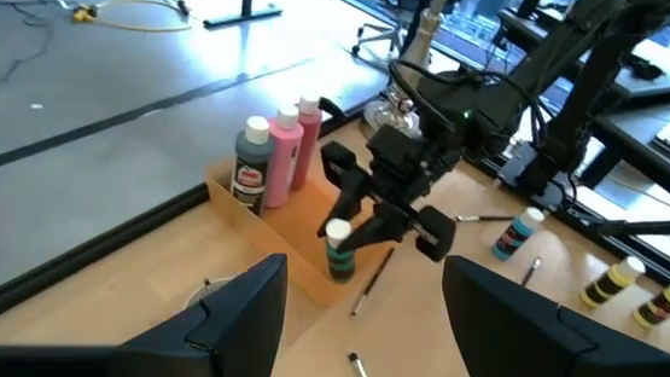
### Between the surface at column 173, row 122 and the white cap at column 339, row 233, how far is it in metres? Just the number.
1.82

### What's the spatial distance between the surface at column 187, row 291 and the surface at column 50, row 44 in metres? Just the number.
2.44

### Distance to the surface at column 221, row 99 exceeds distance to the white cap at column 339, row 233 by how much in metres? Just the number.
1.82

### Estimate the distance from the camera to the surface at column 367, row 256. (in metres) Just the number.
0.57

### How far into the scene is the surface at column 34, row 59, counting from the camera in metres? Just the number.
2.06

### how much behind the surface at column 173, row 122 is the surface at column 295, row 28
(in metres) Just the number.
1.17

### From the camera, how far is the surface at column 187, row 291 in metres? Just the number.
0.47

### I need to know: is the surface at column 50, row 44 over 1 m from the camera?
Yes

